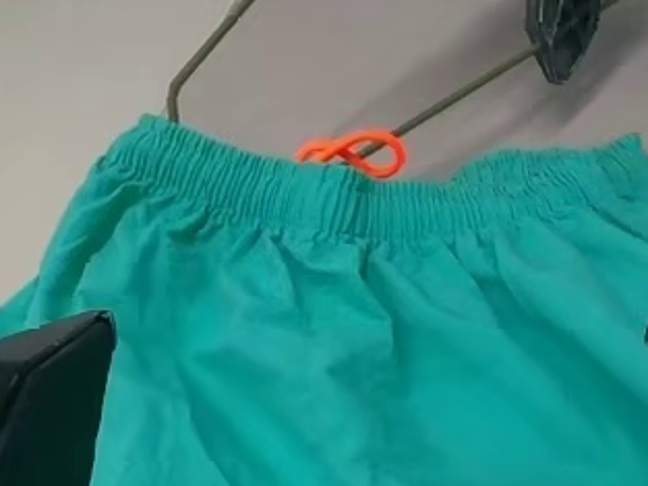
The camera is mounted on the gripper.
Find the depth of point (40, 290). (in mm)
328
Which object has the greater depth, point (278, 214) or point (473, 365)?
point (278, 214)
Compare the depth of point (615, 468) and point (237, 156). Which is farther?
point (237, 156)
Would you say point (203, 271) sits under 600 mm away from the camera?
yes
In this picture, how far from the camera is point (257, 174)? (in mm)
342
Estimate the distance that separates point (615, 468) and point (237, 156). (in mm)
194
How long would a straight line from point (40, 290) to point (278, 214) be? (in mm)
103
